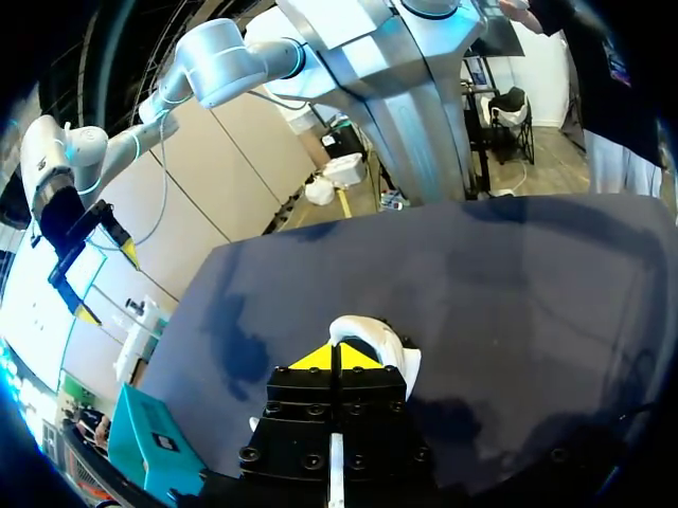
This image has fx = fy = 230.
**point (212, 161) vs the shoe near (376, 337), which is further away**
Point (212, 161).

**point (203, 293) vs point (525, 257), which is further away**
Point (203, 293).

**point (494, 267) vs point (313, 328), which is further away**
Point (313, 328).

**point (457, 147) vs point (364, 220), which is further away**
Point (457, 147).

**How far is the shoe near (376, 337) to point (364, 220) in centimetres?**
Approximately 34.7 cm.

